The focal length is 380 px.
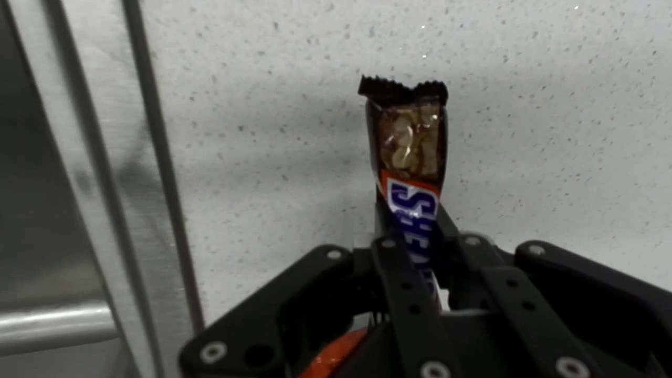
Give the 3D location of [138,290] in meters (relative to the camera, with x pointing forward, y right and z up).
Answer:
(0.230, -0.121, -0.063)

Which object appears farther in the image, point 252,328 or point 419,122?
point 419,122

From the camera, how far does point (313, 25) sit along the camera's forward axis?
0.609ft

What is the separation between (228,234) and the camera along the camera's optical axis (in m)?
0.228

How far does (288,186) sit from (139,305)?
11.9cm

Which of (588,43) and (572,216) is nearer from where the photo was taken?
(588,43)

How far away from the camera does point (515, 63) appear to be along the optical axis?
0.220 m

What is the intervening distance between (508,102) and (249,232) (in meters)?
0.175

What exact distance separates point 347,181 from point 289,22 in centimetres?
9.3

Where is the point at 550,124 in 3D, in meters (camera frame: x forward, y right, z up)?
(0.244, 0.135, 0.039)

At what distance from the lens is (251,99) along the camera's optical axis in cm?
19.5

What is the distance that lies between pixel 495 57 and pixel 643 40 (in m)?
0.099

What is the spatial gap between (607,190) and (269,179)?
24.6 centimetres

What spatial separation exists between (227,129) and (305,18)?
0.068 meters

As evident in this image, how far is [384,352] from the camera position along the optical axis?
82 mm

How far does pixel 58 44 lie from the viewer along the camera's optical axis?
0.166 metres

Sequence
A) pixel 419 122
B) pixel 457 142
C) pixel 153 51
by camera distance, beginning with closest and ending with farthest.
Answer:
1. pixel 419 122
2. pixel 153 51
3. pixel 457 142

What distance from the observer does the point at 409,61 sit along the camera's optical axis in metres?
0.204

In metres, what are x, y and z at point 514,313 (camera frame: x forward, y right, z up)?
(0.085, 0.039, -0.029)

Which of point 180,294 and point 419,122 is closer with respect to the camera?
point 419,122

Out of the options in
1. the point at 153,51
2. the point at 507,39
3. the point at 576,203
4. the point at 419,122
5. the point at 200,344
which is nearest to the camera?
the point at 200,344

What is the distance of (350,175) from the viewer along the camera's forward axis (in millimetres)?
229

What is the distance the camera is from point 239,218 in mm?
225
